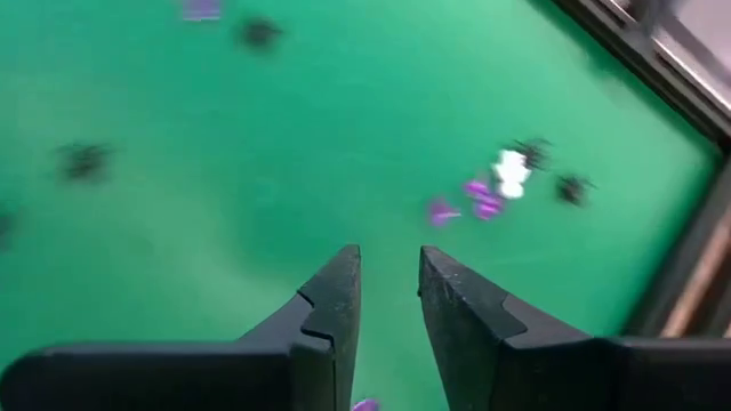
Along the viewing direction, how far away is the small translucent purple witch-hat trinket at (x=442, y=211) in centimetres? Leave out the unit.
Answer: 28.0
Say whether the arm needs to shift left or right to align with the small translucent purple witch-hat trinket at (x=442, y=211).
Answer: right
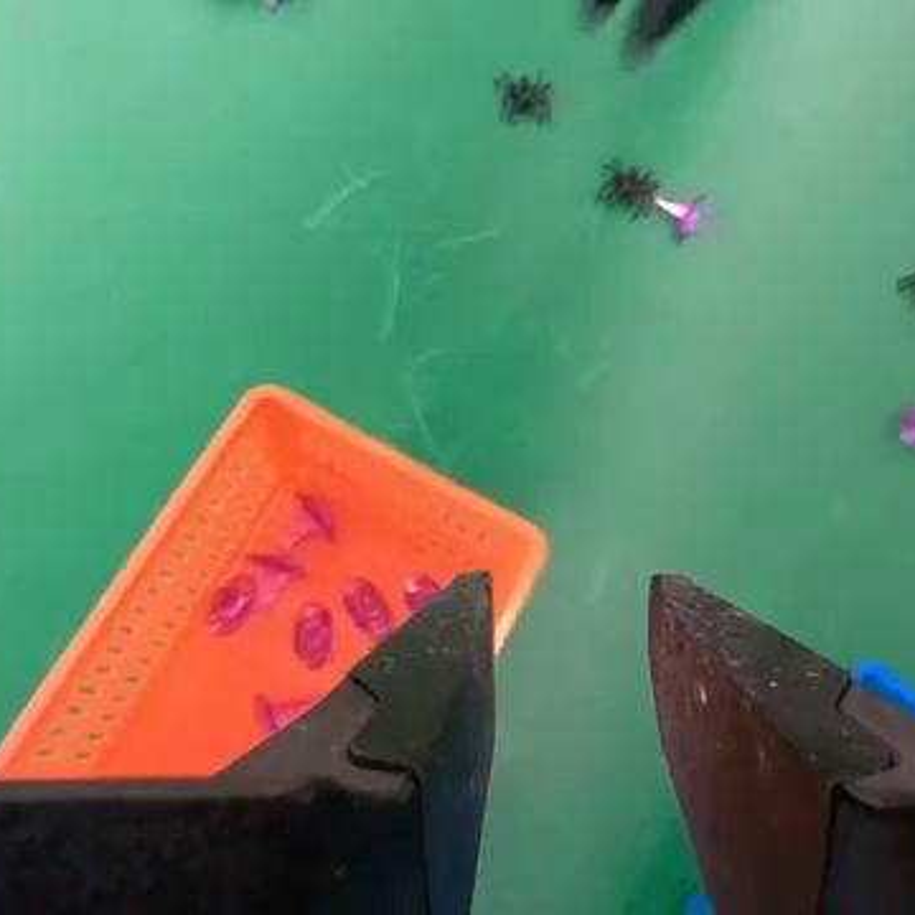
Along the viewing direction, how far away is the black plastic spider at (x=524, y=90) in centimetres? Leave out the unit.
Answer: 39.7
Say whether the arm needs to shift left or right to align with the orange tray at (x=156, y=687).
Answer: left
